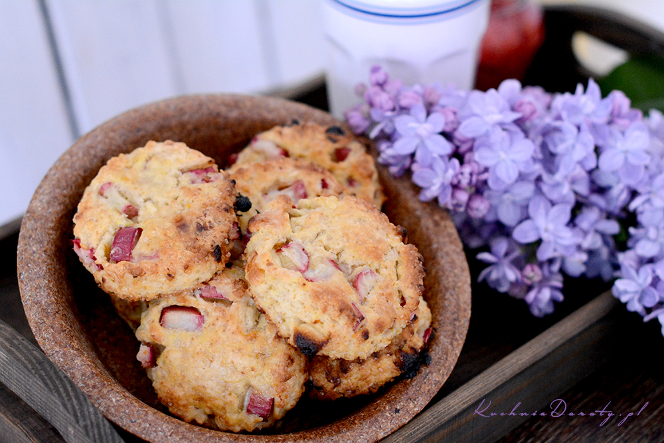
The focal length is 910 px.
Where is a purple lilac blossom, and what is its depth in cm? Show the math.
Pixel: (421, 135)
Endpoints: (399, 115), (446, 155)
Apparent span = √((446 - 399)² + (155 - 115)²) = 62 px
True span ≈ 2.5 cm
Distance = focal length · true span / apparent span = 910 · 2.5 / 62 = 36.7 cm
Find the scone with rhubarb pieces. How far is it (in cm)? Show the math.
Pixel: (332, 274)
Endpoints: (249, 225), (408, 321)
Apparent span = √((408 - 249)² + (321 - 225)²) = 186 px
True span ≈ 6.4 cm
Distance = focal length · true span / apparent span = 910 · 6.4 / 186 = 31.3 cm
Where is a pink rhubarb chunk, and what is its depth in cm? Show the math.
Pixel: (181, 318)
Endpoints: (161, 316), (203, 321)
Apparent span = √((203 - 161)² + (321 - 316)²) = 42 px
True span ≈ 1.5 cm
Distance = focal length · true span / apparent span = 910 · 1.5 / 42 = 32.5 cm
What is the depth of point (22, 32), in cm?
49.4
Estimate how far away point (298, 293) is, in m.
0.30
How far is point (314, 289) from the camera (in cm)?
30.1
